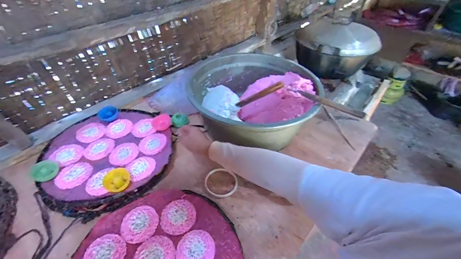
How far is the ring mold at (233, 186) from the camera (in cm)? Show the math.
Edge pixels: (204, 183), (238, 183)
Real size ≈ 9.4 cm
Size in the image = 238 − 204 = 34 px
Focal length ≈ 200 px
Depth = focal length × real size / size in the image = 200 × 9.4 / 34 = 55.3 cm
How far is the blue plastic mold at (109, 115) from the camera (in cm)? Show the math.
Edge pixels: (97, 113), (118, 113)
Real size ≈ 7.3 cm
Size in the image = 118 − 97 = 21 px
Depth = focal length × real size / size in the image = 200 × 7.3 / 21 = 69.5 cm
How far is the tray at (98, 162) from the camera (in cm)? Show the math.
Edge pixels: (40, 194), (171, 129)
Real size ≈ 43.5 cm
Size in the image = √((171 − 40)² + (194 − 129)²) = 146 px
Depth = focal length × real size / size in the image = 200 × 43.5 / 146 = 59.6 cm
